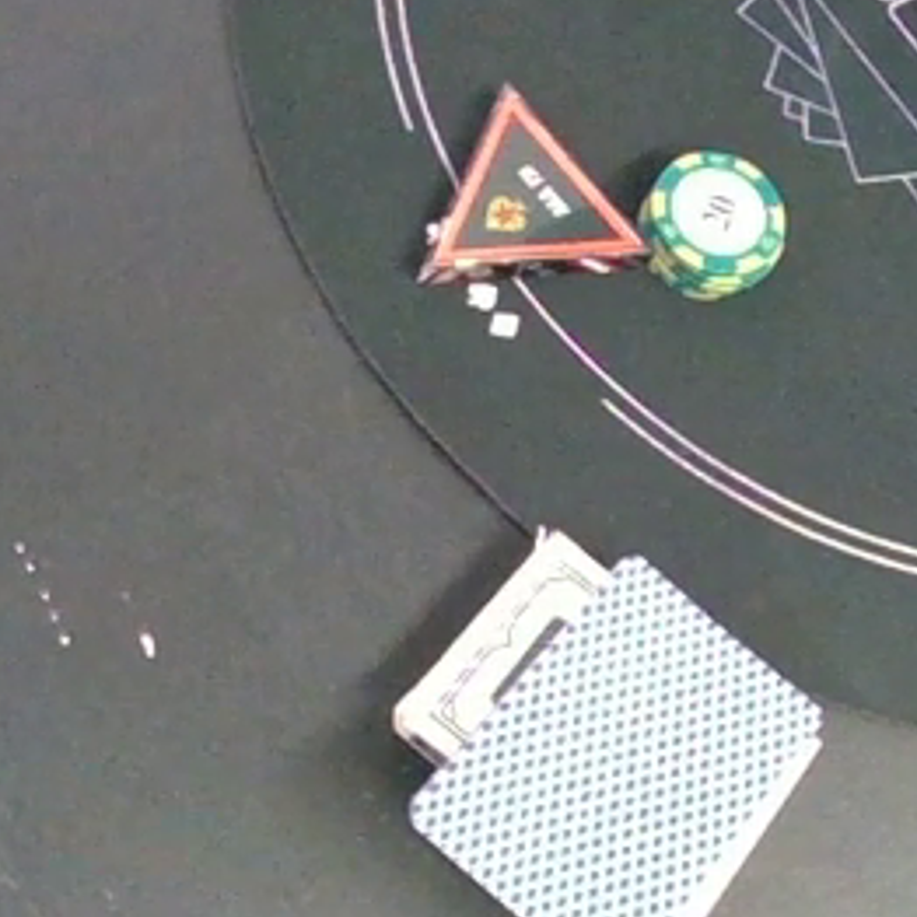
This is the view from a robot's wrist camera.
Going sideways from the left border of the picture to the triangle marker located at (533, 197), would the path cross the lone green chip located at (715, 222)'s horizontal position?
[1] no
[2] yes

[1] no

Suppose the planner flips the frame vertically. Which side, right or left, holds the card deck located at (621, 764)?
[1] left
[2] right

[2] right

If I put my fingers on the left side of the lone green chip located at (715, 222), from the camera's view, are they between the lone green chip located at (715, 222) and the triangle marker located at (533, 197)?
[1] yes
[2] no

[1] yes

